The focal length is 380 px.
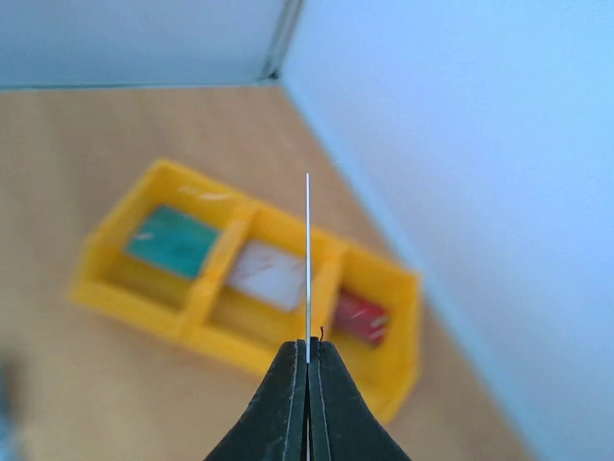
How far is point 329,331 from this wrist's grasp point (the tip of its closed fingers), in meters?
0.384

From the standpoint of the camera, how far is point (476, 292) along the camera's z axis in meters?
0.531

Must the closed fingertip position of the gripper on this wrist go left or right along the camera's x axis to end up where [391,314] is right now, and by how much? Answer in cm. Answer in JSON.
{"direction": "right", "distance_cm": 11.5}

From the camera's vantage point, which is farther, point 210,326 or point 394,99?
point 394,99

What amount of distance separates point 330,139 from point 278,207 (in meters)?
0.212

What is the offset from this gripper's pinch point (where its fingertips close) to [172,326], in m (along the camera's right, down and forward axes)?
(-0.133, 0.064, 0.280)

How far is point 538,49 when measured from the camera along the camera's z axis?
40.4 cm

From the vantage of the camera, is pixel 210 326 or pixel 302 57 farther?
pixel 302 57

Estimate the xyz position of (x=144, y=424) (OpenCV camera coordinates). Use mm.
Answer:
(-152, 186, 354)

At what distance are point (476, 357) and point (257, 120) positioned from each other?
52.4 cm

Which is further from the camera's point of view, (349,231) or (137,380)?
(349,231)

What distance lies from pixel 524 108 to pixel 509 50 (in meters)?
0.068

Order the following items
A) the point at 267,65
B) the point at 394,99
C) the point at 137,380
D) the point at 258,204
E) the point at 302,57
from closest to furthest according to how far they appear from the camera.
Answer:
the point at 137,380
the point at 258,204
the point at 394,99
the point at 302,57
the point at 267,65

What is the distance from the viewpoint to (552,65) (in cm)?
39.7

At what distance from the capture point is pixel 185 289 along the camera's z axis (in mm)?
438

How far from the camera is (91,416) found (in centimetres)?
34.3

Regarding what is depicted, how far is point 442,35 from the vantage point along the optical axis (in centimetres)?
48.9

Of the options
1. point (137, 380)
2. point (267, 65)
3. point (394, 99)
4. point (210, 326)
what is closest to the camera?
point (137, 380)

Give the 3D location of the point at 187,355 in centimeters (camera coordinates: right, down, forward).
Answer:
(-12.6, 13.8, 40.4)

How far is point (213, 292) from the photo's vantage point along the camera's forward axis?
1.225ft

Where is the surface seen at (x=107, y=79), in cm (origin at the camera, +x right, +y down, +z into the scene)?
(-34.1, -25.7, 64.8)

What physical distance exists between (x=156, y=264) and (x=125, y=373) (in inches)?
4.62

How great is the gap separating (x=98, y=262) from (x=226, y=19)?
1.656 feet

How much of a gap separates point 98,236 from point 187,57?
1.518ft

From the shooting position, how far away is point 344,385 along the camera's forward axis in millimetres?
70

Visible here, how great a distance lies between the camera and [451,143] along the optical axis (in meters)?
0.512

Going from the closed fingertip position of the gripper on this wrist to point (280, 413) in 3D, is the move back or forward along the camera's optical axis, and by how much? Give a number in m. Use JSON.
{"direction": "back", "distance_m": 0.034}
